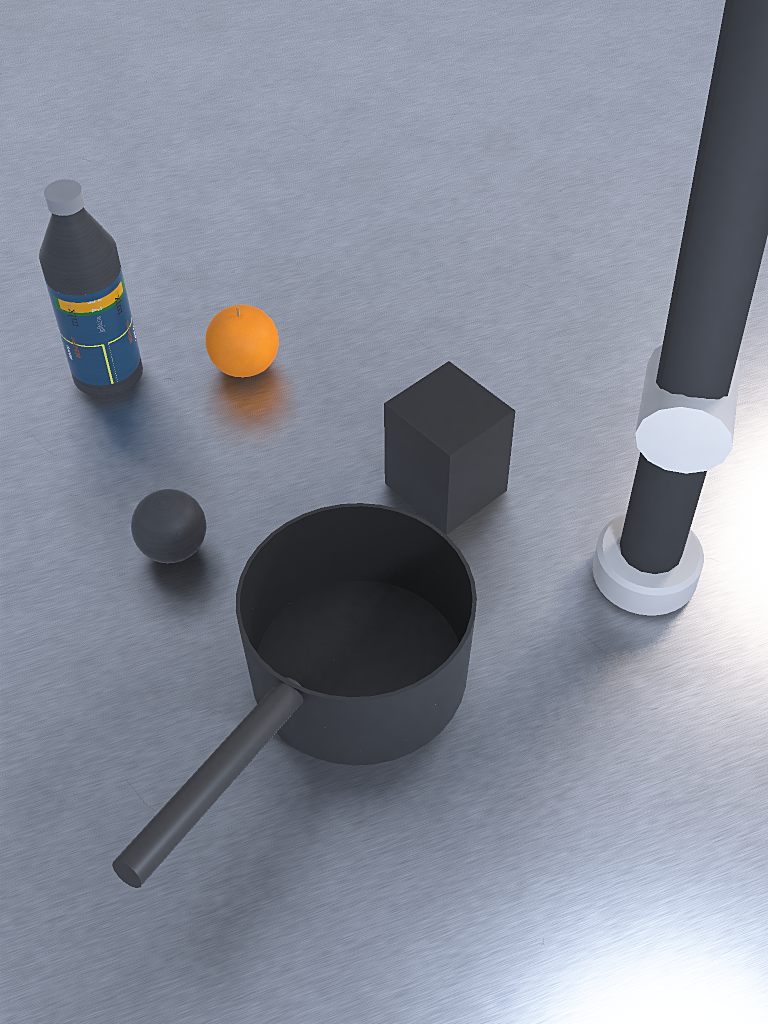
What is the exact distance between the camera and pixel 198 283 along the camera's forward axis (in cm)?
124.2

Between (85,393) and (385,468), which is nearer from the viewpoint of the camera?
(385,468)

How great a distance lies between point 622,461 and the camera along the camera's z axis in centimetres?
109.1

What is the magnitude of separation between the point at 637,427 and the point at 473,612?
17.0 cm

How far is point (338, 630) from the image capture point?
978 mm

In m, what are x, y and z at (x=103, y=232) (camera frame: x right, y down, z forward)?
(-0.233, -0.232, 1.044)

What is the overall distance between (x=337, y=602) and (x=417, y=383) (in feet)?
0.613

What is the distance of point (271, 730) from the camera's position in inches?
32.32

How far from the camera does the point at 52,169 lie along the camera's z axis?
136.1 cm

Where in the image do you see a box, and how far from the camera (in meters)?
(447, 446), 0.969 meters

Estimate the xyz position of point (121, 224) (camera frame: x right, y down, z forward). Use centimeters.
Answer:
(-27.1, -29.7, 130.1)

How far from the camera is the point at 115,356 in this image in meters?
1.113

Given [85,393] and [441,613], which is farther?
[85,393]

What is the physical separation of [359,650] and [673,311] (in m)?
0.354

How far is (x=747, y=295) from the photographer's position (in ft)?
2.500

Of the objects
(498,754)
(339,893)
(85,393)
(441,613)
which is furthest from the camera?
(85,393)

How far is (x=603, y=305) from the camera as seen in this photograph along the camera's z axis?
3.993 feet

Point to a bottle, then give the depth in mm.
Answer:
(88, 295), 1052 mm

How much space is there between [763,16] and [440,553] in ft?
1.456
